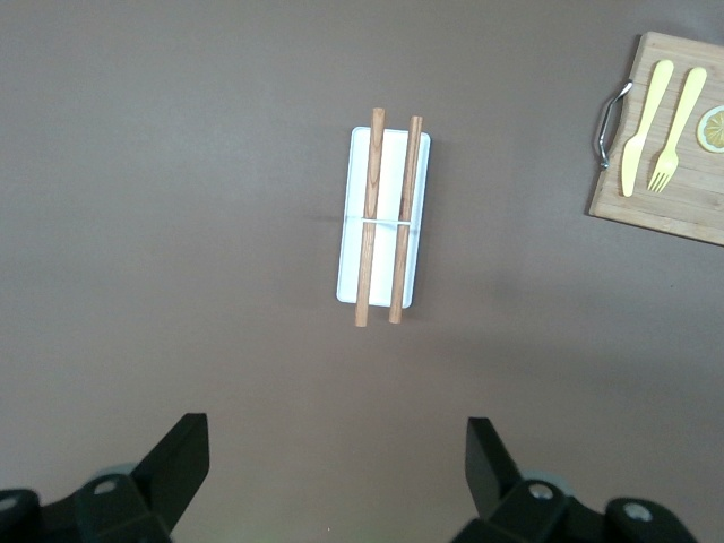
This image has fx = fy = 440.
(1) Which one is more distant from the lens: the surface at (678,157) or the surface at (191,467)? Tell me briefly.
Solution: the surface at (678,157)
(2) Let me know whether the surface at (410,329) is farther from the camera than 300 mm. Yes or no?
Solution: Yes
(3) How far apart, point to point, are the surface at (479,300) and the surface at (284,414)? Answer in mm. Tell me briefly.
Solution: 335 mm or so.
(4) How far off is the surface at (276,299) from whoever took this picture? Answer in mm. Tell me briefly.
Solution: Close to 634 mm.
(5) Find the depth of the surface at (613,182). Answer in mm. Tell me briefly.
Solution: Maybe 584 mm.
